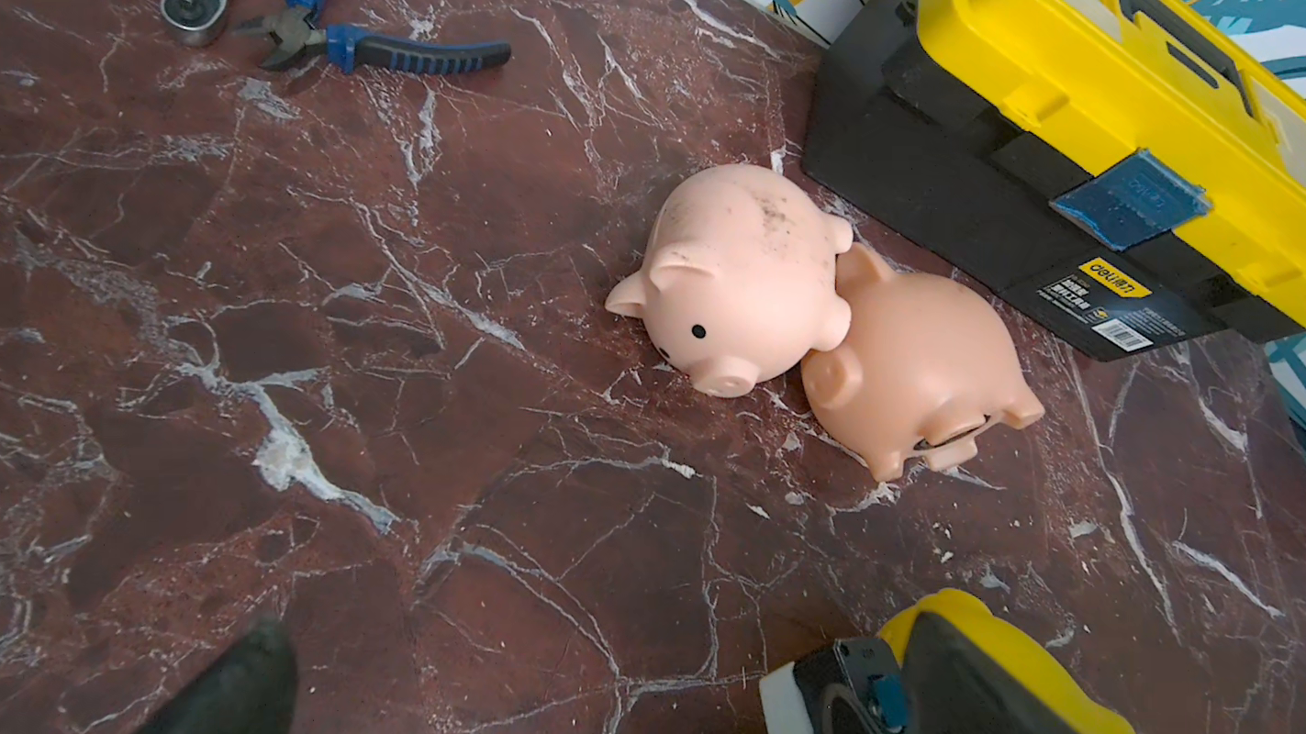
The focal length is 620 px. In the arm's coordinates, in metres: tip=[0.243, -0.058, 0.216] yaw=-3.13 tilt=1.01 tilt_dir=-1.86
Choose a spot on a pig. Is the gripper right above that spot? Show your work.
Pig: at (731, 291)
Going straight down, the gripper lands at: (386, 632)
Error right in the picture: about 0.124 m
Error up in the picture: about 0.136 m
Picture right, in the arm's axes = (cos(yaw), sin(yaw)) = (cos(-3.13), sin(-3.13)) = (-1.000, -0.012)
Picture up, in the arm's axes = (-sin(yaw), cos(yaw)) = (0.012, -1.000)
Move = error right * picture right + error up * picture up = 0.124 * (-1.000, -0.012) + 0.136 * (0.012, -1.000) = (-0.122, -0.137) m
New position = tip + move = (0.243, -0.058) + (-0.122, -0.137) = (0.121, -0.195) m
Distance to move = sqrt((-0.122)^2 + (-0.137)^2) = 0.183 m
Lined up (within 0.02 m)? 0.183 >= 0.02, so no
